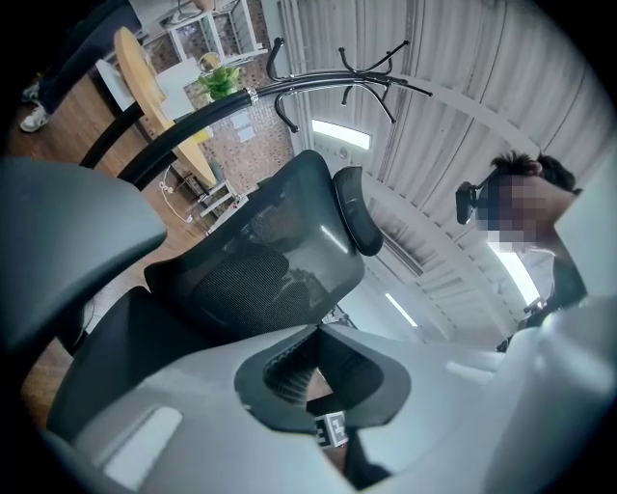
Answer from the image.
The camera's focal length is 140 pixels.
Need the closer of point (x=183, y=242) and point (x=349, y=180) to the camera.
point (x=349, y=180)
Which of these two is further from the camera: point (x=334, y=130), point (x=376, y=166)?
point (x=376, y=166)
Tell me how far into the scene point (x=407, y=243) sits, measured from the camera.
about 2.4 m
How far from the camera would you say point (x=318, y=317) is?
about 0.5 m
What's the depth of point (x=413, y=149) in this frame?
about 1.4 m
